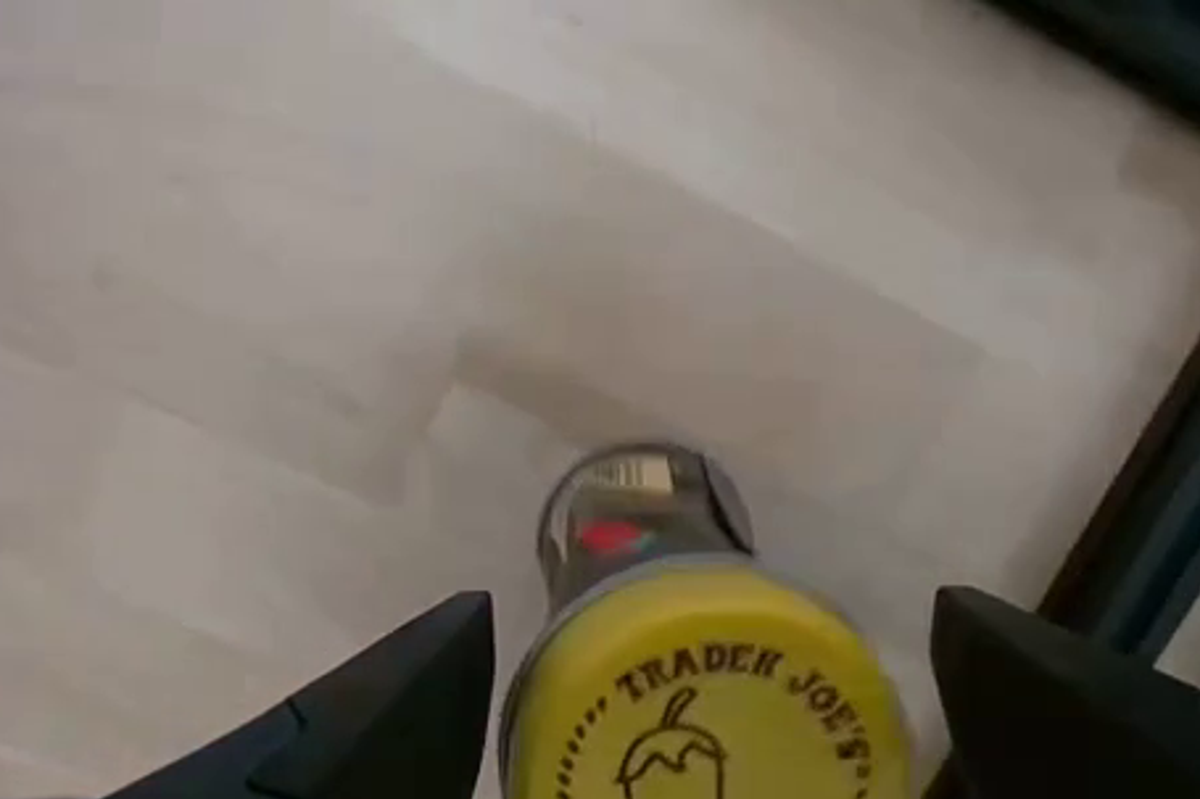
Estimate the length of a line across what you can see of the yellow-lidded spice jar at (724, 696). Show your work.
Real size ≈ 4.6 cm
Edge pixels: (507, 696), (895, 696)
Apparent size = 895 - 507 = 388 px
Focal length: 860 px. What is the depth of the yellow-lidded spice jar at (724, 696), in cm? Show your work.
Depth = focal length · real size / apparent size = 860 · 4.6 / 388 = 10.2 cm
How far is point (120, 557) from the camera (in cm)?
19.7
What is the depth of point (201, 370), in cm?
18.8
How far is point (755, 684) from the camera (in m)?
0.10
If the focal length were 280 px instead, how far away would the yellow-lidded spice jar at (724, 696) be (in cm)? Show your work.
Depth = focal length · real size / apparent size = 280 · 4.6 / 388 = 3.3 cm
